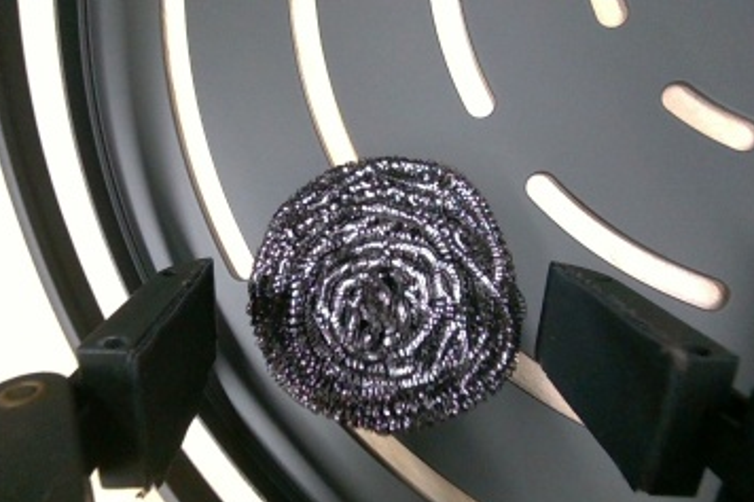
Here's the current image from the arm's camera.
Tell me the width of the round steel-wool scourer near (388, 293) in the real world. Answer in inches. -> Roughly 2.2 in.
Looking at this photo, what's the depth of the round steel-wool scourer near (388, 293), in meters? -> It's about 0.091 m away.
